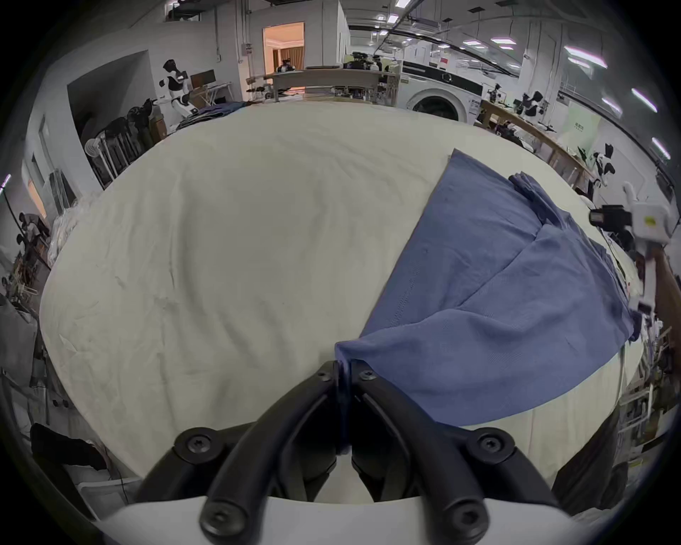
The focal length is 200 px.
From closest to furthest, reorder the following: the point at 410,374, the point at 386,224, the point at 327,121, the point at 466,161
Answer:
1. the point at 410,374
2. the point at 386,224
3. the point at 466,161
4. the point at 327,121

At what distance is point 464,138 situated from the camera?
46.9 cm

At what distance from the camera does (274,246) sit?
0.17 meters

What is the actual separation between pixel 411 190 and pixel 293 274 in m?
0.18

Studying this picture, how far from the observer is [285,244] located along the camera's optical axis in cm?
16.9

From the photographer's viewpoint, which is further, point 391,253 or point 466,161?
point 466,161

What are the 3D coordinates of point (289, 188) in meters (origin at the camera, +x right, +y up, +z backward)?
(-0.060, 0.098, -0.218)

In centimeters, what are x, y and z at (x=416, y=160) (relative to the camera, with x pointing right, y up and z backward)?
(12.7, 18.7, -28.9)

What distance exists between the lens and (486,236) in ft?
0.62

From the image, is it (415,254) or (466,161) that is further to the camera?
(466,161)

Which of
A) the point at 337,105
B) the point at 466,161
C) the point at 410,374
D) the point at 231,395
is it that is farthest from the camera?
the point at 337,105

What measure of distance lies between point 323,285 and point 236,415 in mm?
110

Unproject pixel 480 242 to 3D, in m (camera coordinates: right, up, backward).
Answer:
(0.151, 0.034, -0.184)

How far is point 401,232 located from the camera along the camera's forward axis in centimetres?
18.5

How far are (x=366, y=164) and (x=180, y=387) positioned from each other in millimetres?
327

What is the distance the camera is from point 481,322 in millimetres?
148

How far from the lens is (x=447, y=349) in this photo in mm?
139

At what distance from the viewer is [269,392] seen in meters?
0.10

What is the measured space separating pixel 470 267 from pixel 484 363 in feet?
0.30

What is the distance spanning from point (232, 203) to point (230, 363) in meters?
0.17

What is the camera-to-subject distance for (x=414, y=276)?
157mm

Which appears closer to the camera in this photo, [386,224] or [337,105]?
[386,224]

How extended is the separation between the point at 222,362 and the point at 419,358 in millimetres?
139
